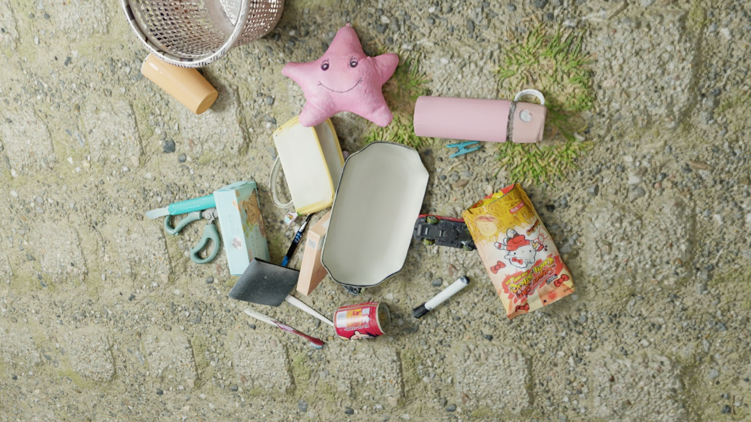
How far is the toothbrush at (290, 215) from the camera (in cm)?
99.9
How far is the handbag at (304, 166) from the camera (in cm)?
97.0
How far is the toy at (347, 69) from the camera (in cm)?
88.5
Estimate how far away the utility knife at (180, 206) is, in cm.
109.1
